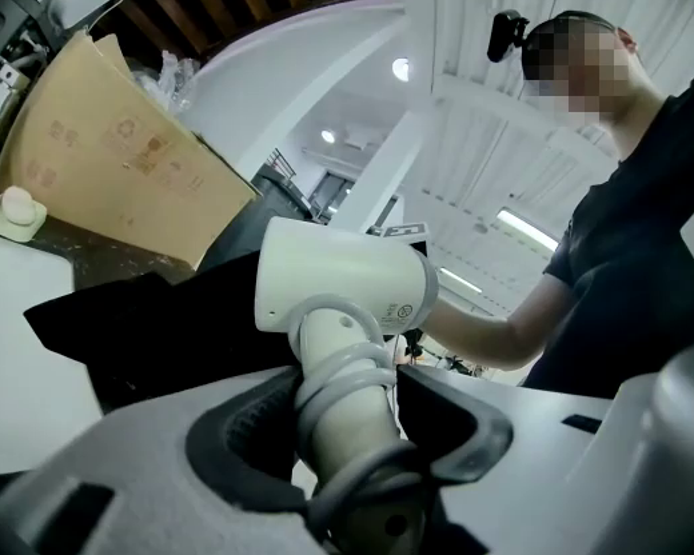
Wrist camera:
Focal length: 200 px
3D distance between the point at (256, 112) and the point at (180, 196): 614 millimetres
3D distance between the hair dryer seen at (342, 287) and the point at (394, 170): 1597 millimetres
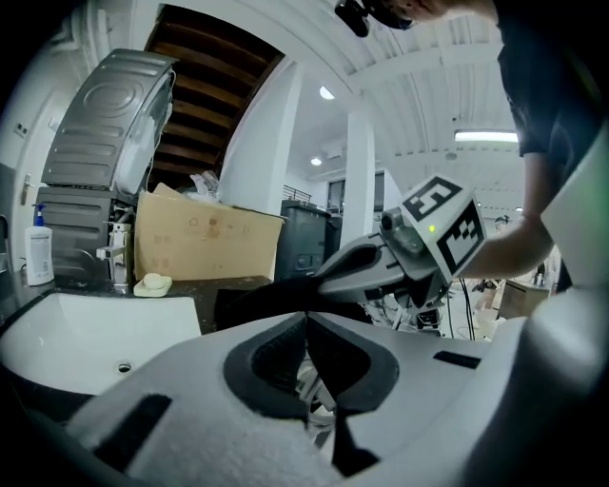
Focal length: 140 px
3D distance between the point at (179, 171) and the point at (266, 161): 1625 millimetres
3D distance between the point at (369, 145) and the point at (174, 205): 1730 millimetres
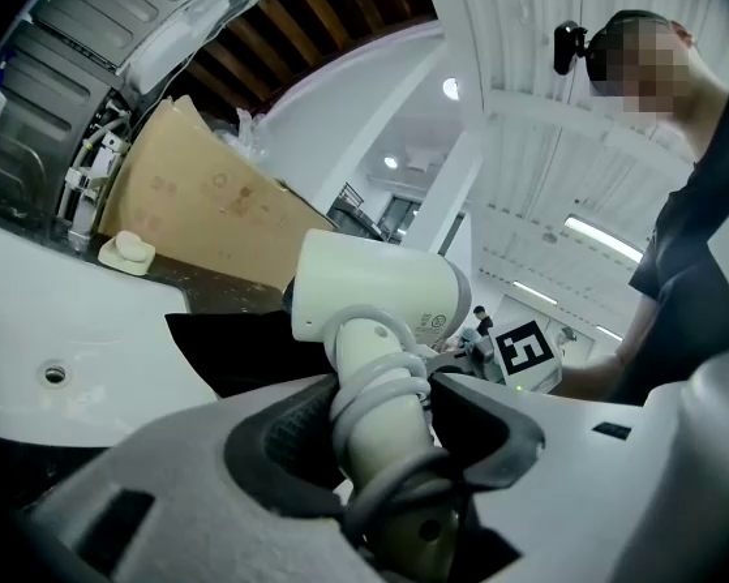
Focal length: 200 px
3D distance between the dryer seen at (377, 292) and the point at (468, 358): 196 millimetres
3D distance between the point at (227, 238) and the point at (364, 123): 802 millimetres
